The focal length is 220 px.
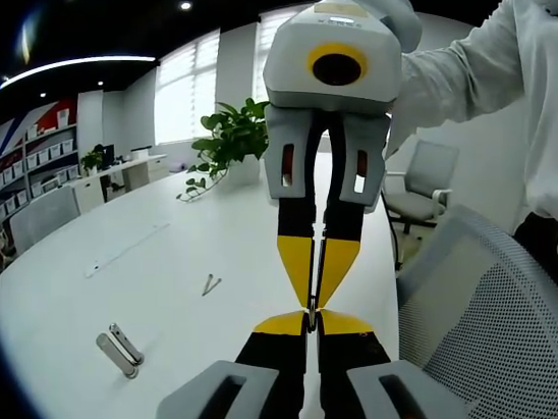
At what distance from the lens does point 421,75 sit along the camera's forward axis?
14.9 centimetres

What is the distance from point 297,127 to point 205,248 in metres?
0.373

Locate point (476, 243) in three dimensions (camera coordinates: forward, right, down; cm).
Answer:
(18.0, 24.1, 4.0)

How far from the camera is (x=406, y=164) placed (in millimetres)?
1985

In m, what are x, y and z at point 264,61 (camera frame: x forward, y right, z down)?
(2.297, -0.256, -1.898)

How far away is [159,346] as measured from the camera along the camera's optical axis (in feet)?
0.671

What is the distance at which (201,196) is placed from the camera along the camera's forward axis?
0.779 metres

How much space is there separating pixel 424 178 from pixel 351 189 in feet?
5.895

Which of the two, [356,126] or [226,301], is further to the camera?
[226,301]

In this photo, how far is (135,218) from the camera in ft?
1.973

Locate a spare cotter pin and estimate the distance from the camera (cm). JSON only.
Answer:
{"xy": [212, 286], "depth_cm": 32.1}

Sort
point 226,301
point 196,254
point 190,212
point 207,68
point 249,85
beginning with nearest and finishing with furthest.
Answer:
point 226,301 → point 196,254 → point 190,212 → point 249,85 → point 207,68

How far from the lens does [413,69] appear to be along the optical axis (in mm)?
150

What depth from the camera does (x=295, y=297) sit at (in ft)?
0.970

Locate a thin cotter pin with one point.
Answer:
(313, 316)

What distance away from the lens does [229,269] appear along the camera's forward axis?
36.4 cm

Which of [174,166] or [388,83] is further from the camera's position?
[174,166]

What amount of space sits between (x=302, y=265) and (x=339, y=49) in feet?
0.370

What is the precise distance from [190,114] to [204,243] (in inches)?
131.12

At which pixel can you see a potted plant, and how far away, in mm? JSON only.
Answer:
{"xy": [235, 137], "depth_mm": 763}
